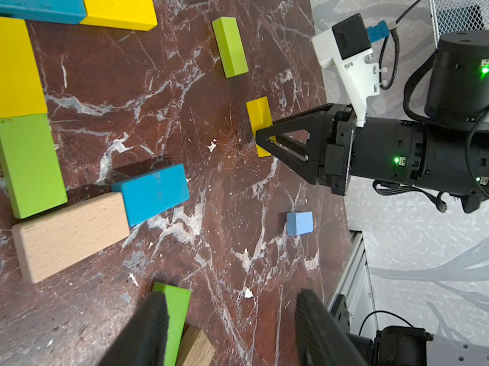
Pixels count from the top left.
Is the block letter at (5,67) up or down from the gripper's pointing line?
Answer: up
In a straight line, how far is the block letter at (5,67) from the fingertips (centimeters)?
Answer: 16
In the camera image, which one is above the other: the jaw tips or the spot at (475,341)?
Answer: the jaw tips
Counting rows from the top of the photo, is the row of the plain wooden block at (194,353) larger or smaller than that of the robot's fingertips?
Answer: larger
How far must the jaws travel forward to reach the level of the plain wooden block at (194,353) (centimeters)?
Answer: 7
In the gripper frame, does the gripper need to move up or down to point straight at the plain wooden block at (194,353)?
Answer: down
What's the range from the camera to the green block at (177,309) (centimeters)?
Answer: 22
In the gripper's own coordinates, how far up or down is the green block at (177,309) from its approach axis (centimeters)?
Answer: down: 12
